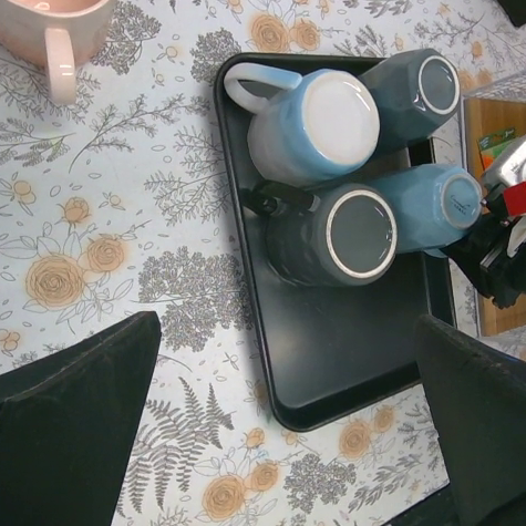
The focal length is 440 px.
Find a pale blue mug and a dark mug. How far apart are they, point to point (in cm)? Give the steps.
Pale blue mug: at (313, 133), depth ≈ 32.3 cm
Dark mug: at (331, 237), depth ≈ 33.5 cm
Gap in the image plane ≈ 7.8 cm
Depth gap = 33.5 − 32.3 = 1.2 cm
Total distance = √(gap in the image plane² + depth gap²) = √(7.8² + 1.2²) = 7.9 cm
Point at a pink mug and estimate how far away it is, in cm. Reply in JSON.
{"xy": [55, 33], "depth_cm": 25.4}
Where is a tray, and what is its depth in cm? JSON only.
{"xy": [336, 346], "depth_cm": 44.2}
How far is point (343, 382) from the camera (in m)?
0.447
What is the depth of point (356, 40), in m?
0.450
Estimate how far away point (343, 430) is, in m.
0.449
